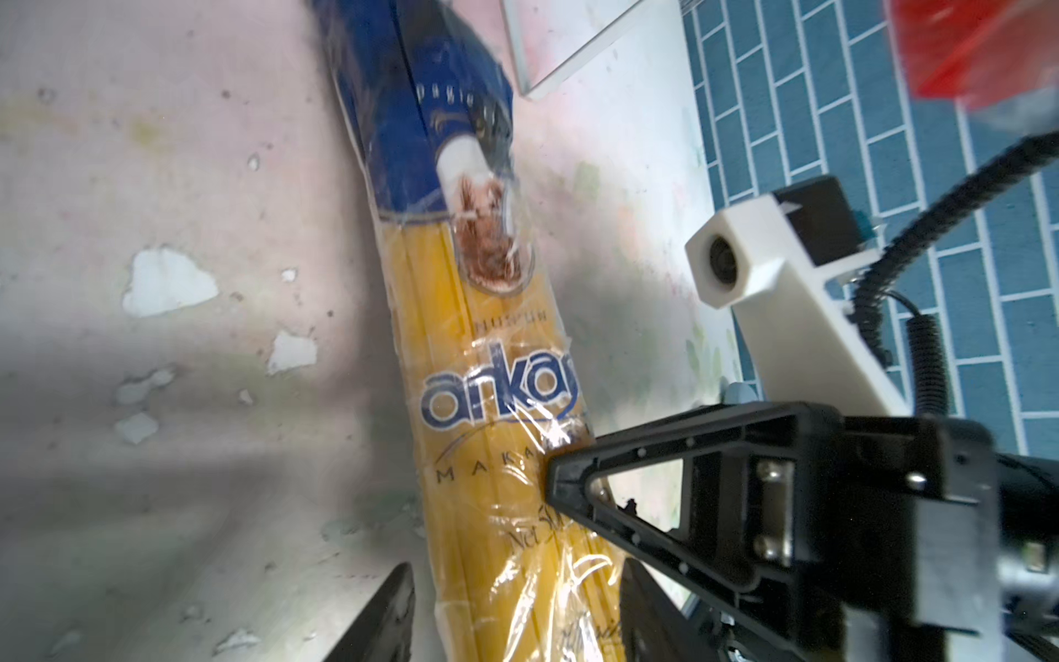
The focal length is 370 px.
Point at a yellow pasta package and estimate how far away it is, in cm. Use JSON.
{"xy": [527, 575], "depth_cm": 11.2}
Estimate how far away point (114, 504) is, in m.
0.092
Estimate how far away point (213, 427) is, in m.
0.107
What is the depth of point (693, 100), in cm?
53.7
